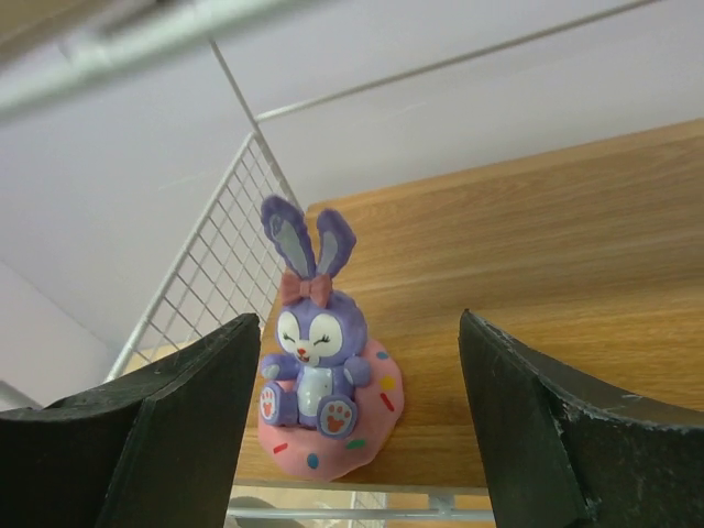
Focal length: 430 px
Operator: Looking at this frame, how far are the fingertips from the purple bunny at pixel column 321, row 325? Measure in centimetres.
Robot: About 1.6 centimeters straight-line.
Operator: Would you say the red bow at pixel column 297, row 288 is left or right of the gripper?
Robot: Left for the red bow at pixel column 297, row 288.
Operator: how far forward along the approach axis is the red bow at pixel column 297, row 288 relative to the finger tips
Measure in centimetres.
Robot: The red bow at pixel column 297, row 288 is 1.7 centimeters ahead.
